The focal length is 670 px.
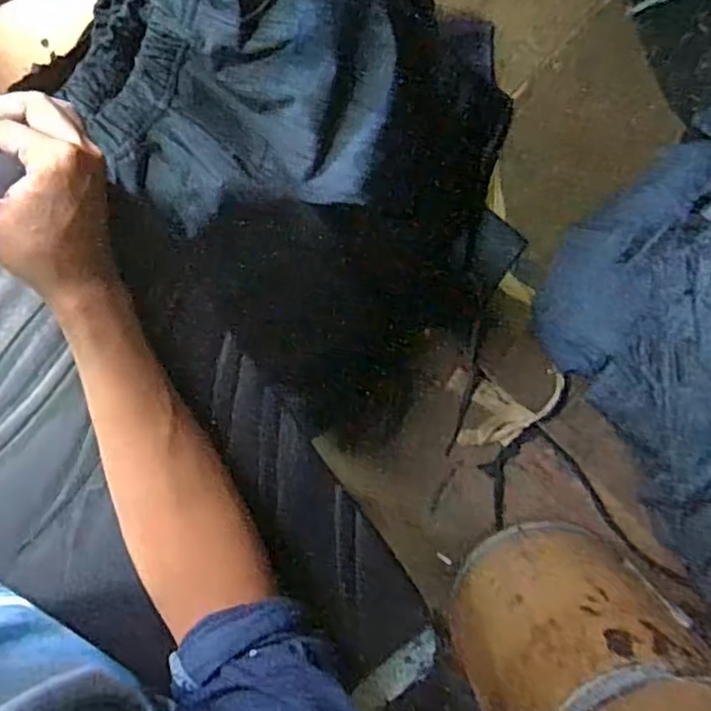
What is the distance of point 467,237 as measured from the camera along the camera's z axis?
4.090 ft

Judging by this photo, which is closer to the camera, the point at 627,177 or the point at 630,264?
the point at 630,264

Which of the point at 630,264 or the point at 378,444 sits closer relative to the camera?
the point at 630,264

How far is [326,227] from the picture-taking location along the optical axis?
121.6 cm

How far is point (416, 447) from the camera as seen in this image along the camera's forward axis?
1.34 m

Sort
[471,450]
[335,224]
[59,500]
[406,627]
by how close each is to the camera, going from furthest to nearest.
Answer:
[471,450] → [335,224] → [406,627] → [59,500]

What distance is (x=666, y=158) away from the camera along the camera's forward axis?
1.18 meters

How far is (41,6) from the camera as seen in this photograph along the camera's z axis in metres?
1.09

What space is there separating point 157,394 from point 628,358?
0.88 meters

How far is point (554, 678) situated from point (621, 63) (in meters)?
1.02

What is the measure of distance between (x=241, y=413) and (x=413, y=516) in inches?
38.05

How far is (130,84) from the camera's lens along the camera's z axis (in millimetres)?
612

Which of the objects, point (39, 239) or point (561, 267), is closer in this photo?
point (39, 239)

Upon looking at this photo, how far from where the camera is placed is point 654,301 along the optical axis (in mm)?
1041

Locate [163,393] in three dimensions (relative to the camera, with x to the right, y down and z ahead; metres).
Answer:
(-0.118, 0.020, 0.396)

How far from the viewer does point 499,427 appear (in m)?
1.32

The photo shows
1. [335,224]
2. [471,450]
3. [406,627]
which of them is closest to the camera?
[406,627]

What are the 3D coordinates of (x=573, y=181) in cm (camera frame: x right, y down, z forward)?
(40.8, -34.4, 129.2)

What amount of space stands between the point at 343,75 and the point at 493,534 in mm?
986

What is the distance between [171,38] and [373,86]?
243 millimetres

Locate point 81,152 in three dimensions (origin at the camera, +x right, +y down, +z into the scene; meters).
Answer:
(-0.157, -0.116, 0.350)

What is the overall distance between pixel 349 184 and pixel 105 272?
0.43 meters

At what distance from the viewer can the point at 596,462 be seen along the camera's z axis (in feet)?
4.41
